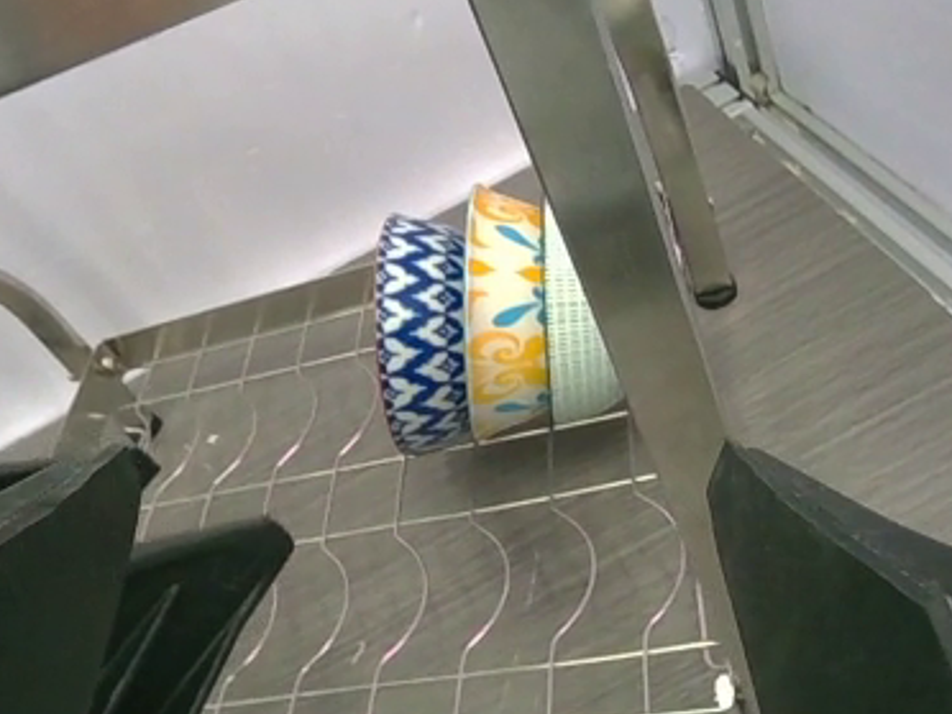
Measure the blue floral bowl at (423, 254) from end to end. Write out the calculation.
True size ≈ 10.6 cm
Endpoints: (418, 220), (425, 450)
Size in the image = √((425 - 418)² + (450 - 220)²) = 230 px
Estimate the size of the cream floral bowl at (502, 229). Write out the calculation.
True size ≈ 10.3 cm
Endpoints: (500, 194), (510, 427)
Size in the image = √((510 - 500)² + (427 - 194)²) = 233 px
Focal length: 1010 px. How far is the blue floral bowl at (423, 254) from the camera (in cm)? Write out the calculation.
Distance = focal length × true size / size in the image = 1010 × 10.6 / 230 = 46.5 cm
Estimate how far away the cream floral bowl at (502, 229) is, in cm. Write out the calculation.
Distance = focal length × true size / size in the image = 1010 × 10.3 / 233 = 44.6 cm
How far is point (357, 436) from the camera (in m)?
0.590
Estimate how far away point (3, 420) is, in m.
0.756
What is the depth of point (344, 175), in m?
0.711
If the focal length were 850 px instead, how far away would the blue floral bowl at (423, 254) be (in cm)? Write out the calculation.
Distance = focal length × true size / size in the image = 850 × 10.6 / 230 = 39.2 cm
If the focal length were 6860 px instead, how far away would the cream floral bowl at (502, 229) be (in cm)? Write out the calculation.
Distance = focal length × true size / size in the image = 6860 × 10.3 / 233 = 303.3 cm
